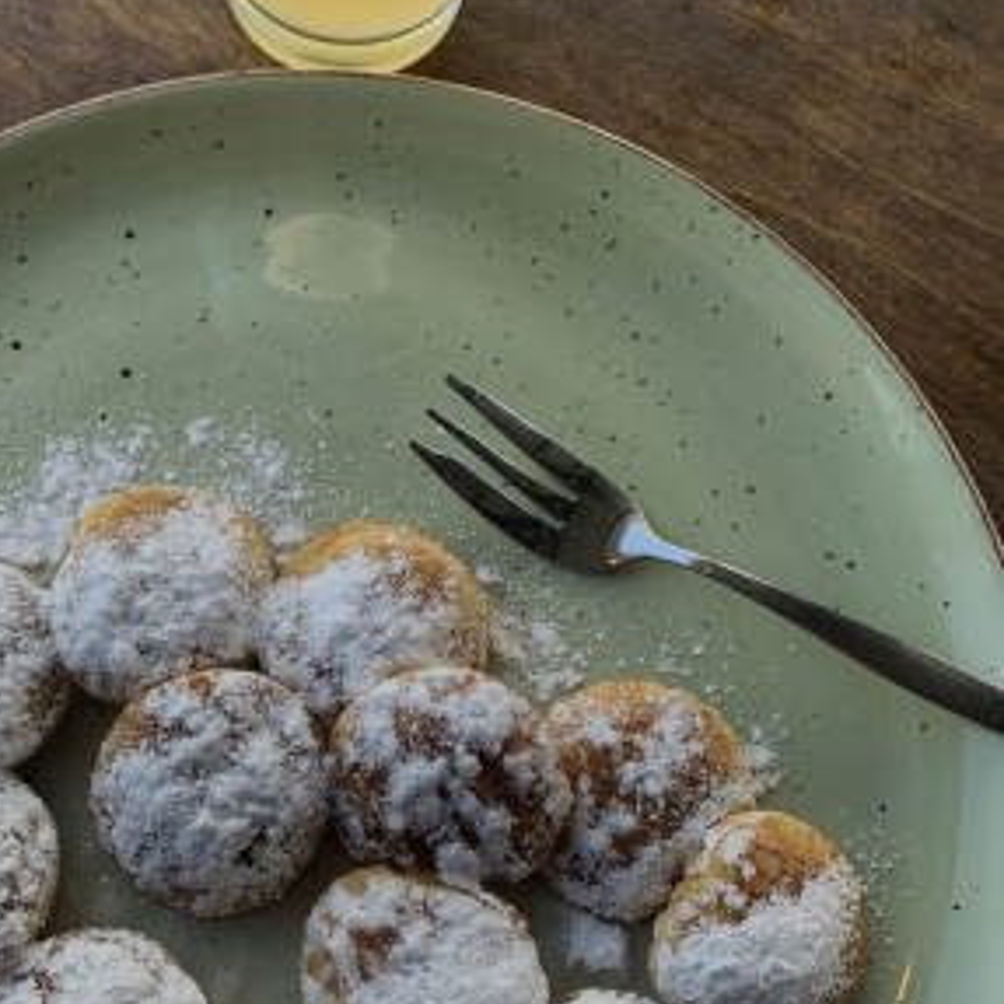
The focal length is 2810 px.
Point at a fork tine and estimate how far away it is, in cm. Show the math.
Position in the image: (491, 502)
Edge pixels: (414, 442), (554, 547)
Apparent span = √((554 - 414)² + (547 - 442)²) = 175 px
Real span ≈ 3.4 cm
Distance = focal length × real span / apparent span = 2810 × 3.4 / 175 = 54.6 cm
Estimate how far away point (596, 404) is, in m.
0.56
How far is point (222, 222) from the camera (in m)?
0.57
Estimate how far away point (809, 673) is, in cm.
54.0
